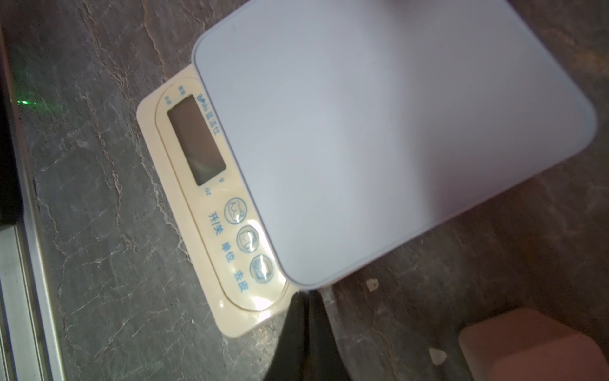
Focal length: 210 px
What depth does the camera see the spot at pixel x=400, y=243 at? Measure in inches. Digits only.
3.5
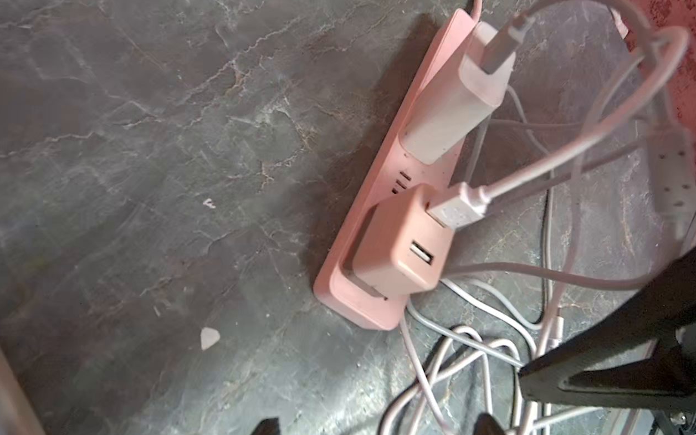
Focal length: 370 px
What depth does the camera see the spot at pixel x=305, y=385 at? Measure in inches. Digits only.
7.4
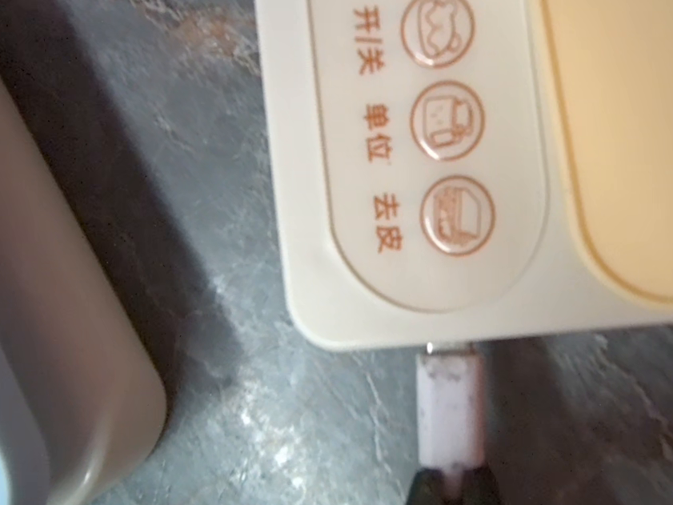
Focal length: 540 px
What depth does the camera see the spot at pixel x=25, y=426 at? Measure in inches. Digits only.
4.1
